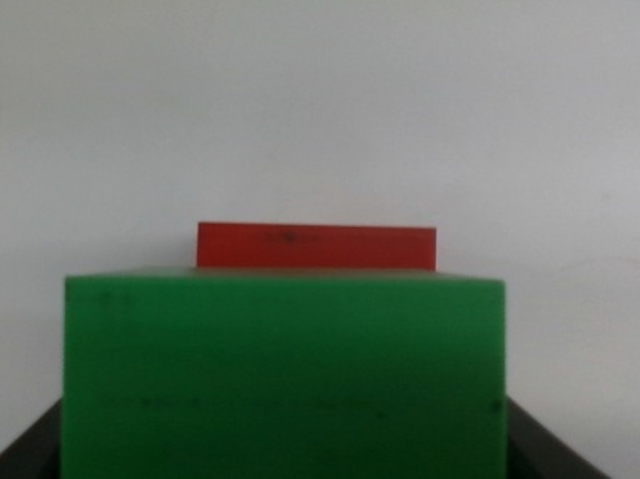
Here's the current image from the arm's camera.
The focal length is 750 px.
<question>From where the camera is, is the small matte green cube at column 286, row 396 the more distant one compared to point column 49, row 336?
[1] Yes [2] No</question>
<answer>[2]</answer>
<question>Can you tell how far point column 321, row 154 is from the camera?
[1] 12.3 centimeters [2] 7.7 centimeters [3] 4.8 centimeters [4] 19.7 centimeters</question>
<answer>[4]</answer>
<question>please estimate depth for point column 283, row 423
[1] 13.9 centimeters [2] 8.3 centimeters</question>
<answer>[2]</answer>
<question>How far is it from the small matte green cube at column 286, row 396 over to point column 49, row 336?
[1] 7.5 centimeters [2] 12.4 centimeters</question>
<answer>[2]</answer>
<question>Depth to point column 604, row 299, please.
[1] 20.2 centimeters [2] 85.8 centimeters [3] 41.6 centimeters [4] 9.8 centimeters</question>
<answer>[1]</answer>
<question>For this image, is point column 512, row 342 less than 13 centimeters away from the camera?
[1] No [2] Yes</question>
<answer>[1]</answer>
